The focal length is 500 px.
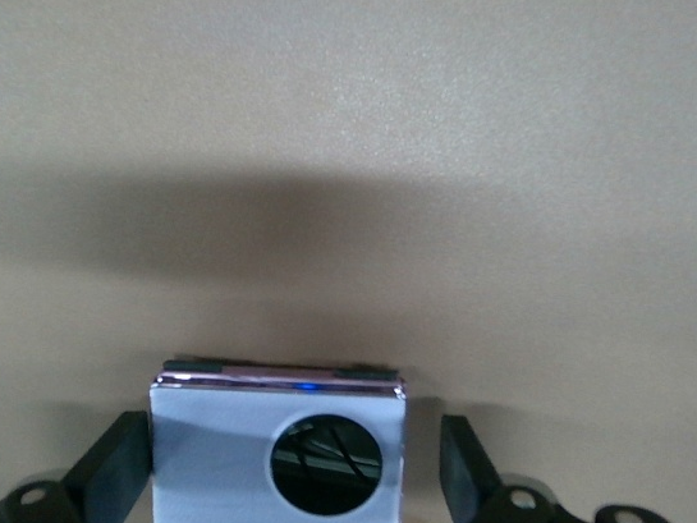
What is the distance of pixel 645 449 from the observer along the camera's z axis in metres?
0.164

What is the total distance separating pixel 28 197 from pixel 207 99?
0.062m

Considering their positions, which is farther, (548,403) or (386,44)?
(548,403)

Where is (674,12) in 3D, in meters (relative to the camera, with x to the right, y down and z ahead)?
(0.092, -0.071, 0.139)

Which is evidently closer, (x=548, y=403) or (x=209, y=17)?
(x=209, y=17)

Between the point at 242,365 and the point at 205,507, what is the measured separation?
0.136 ft

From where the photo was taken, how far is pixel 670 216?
0.493 feet

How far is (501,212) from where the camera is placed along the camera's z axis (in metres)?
0.148

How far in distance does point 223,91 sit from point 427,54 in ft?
0.195

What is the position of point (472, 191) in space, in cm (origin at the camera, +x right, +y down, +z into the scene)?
(3.7, -2.1, 14.7)

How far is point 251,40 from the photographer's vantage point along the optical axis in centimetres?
13.7

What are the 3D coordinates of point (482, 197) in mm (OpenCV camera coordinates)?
(40, -19, 147)

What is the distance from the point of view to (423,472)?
0.536ft

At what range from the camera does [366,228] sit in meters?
0.148

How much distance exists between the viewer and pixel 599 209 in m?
0.149

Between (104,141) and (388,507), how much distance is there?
135 millimetres

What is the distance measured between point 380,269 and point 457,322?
0.096 ft

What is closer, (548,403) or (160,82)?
(160,82)

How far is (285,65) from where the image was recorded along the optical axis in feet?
0.455

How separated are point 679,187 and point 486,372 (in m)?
0.080

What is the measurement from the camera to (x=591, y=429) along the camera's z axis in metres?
0.162
